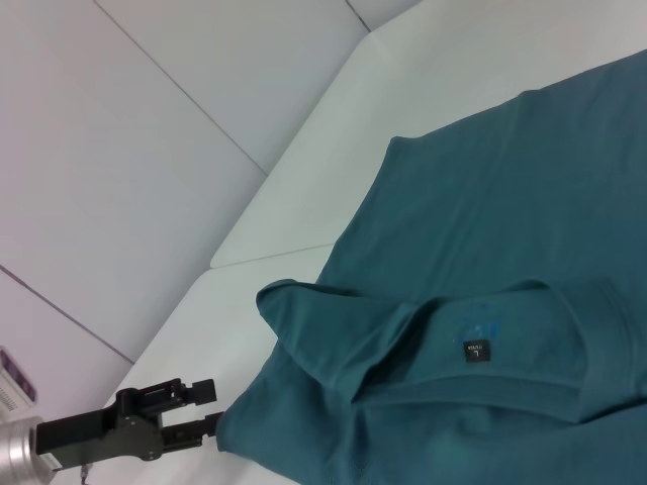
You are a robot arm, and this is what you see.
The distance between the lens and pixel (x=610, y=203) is 42.2 centimetres.
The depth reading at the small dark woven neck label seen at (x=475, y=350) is 41.5 centimetres.
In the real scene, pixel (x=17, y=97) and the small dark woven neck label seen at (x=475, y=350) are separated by 72.5 centimetres, point to point.
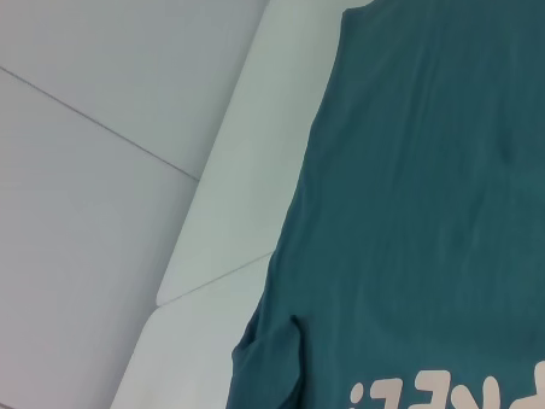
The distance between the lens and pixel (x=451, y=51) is 59.0 centimetres.
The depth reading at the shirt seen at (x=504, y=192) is 44.5 centimetres.
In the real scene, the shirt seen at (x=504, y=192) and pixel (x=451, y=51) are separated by 18.7 centimetres, point to point.
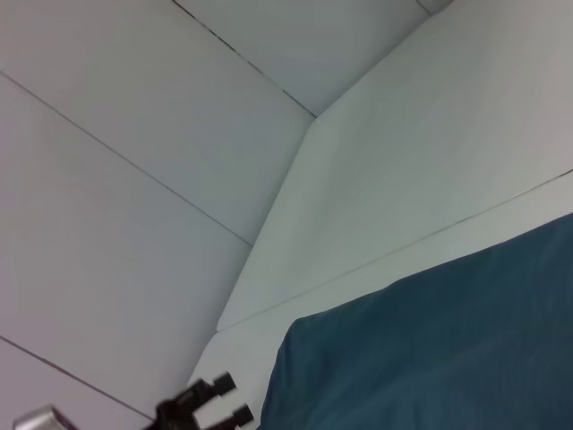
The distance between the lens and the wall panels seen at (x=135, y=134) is 105.9 centimetres.
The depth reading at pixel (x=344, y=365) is 54.6 centimetres.
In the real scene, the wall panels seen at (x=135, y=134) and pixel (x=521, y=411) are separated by 89.1 centimetres, point to point.
